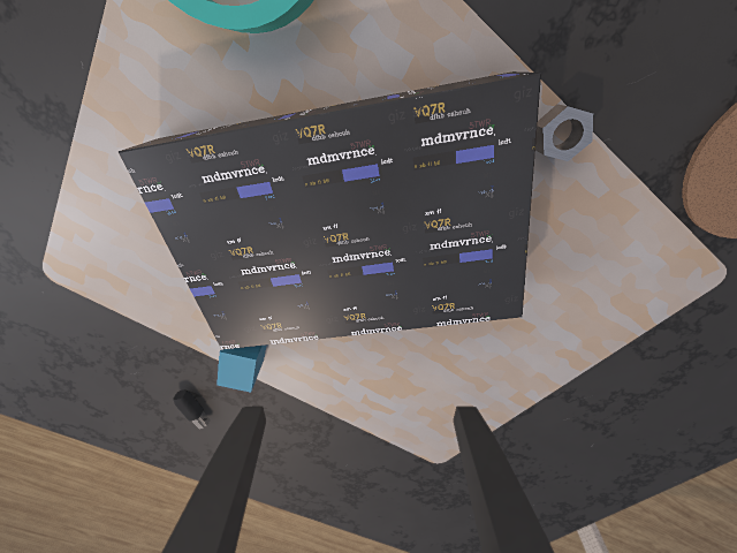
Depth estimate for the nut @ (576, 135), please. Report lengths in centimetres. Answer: 19.6 cm
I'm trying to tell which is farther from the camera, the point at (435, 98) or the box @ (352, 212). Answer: the box @ (352, 212)
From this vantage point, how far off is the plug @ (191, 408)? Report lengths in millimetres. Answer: 329 mm
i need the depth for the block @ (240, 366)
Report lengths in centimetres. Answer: 26.2 cm
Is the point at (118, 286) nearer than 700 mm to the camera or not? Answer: yes
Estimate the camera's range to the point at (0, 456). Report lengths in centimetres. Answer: 180.5 cm
